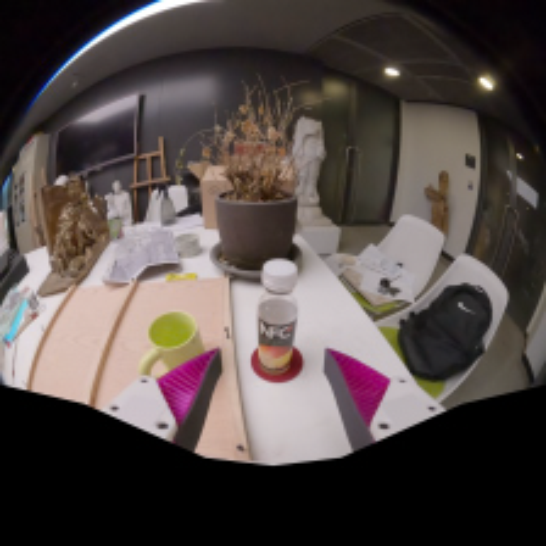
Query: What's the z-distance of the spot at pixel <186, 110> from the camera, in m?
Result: 1.764 m.
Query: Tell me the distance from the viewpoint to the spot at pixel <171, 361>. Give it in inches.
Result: 9.9 in.
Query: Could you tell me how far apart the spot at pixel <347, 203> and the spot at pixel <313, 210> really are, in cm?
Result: 127.5 cm.
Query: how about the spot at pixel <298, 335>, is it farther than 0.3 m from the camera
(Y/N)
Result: Y.
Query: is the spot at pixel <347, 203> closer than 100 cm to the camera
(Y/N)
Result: N.
